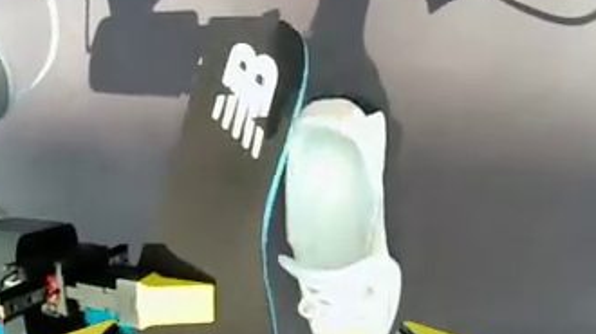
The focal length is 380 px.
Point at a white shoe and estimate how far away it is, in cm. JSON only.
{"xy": [345, 273], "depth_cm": 26.1}
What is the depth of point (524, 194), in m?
0.34
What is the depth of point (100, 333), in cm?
9.4
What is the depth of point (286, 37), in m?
0.19
